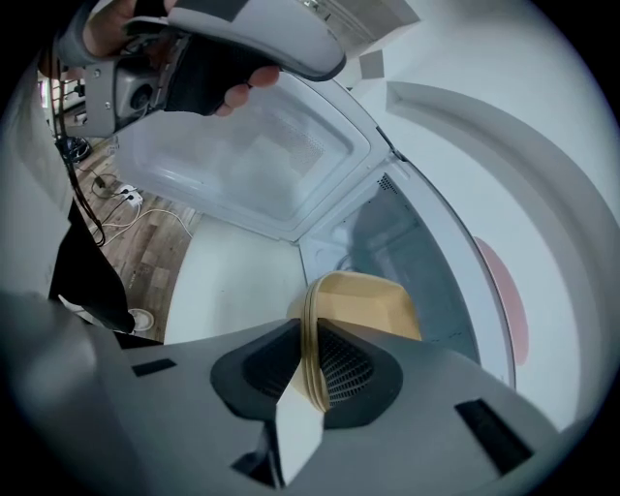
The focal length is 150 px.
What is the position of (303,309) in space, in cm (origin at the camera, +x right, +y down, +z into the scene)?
(-0.4, 5.3, 11.6)

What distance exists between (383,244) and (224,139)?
43.7cm

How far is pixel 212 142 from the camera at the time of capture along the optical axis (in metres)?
0.14

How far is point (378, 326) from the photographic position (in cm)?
16.1

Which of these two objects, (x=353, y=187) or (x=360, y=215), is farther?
(x=360, y=215)

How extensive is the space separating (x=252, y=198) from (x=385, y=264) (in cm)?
40.8

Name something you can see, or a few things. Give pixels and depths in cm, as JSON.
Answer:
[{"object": "container", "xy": [363, 300], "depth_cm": 17.0}]

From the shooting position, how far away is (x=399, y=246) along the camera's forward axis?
0.39 meters

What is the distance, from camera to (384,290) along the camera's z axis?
0.17 meters

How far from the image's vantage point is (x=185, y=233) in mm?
808

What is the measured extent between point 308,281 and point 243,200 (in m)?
0.18

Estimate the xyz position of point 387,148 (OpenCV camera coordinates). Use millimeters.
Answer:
(99, -124, 151)

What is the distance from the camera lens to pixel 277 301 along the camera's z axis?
0.756ft

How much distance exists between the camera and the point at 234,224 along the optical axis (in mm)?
238

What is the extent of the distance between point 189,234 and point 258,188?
95.6 centimetres

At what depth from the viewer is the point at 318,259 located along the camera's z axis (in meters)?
0.28

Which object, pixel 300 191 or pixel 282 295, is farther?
pixel 282 295

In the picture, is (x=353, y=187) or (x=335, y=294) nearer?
(x=335, y=294)
